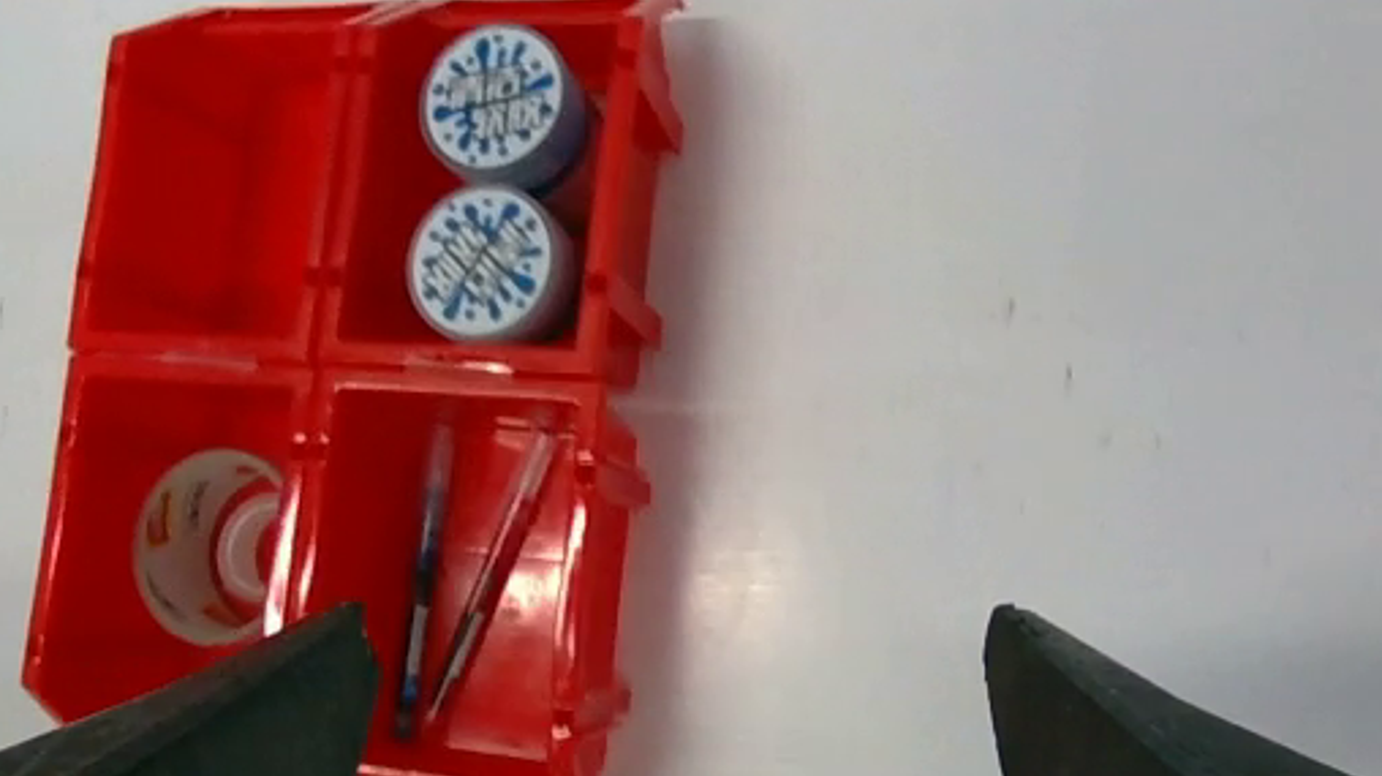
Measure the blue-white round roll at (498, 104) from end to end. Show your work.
Physical size ≈ 6.8 cm
Endpoints: (426, 90), (588, 122)
Apparent size = √((588 − 426)² + (122 − 90)²) = 165 px
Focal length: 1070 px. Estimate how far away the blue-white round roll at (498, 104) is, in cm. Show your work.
Distance = focal length × physical size ÷ apparent size = 1070 × 6.8 ÷ 165 = 44.1 cm
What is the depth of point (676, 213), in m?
0.475
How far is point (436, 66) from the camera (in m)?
0.429
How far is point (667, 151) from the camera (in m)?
0.477
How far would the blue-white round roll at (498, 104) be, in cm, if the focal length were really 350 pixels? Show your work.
Distance = focal length × physical size ÷ apparent size = 350 × 6.8 ÷ 165 = 14.4 cm
